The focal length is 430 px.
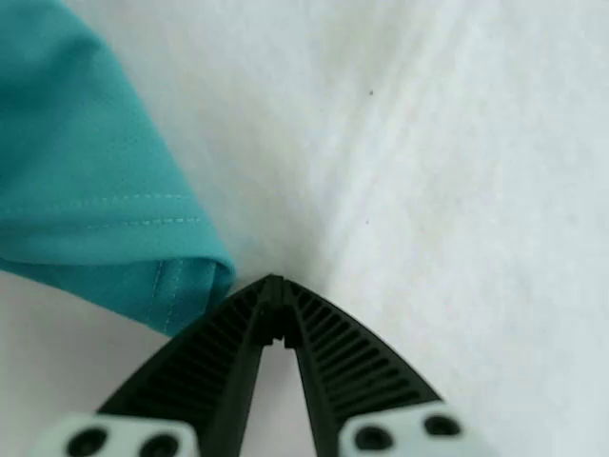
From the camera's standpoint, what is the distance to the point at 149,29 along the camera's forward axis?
0.397 feet

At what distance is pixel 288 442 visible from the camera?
0.498 feet

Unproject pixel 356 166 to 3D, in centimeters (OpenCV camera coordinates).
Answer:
(1.5, -1.8, 12.4)

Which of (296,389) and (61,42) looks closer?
(61,42)

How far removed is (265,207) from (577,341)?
0.349 feet

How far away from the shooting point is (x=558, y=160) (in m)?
0.123

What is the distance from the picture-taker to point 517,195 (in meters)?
0.124

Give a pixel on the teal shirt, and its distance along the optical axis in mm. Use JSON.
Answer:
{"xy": [86, 161], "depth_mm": 110}

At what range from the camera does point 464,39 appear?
12.0 cm

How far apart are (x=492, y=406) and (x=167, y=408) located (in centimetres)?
10.8

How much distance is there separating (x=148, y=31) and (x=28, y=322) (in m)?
0.102

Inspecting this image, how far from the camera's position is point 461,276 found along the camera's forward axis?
131mm

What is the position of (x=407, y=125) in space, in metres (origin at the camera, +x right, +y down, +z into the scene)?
(0.030, -0.030, 0.124)

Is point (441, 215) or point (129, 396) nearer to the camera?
point (129, 396)

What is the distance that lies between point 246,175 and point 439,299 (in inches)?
2.77

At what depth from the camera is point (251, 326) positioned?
0.340 feet

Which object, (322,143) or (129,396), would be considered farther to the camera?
(322,143)

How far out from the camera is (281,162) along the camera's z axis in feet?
0.415
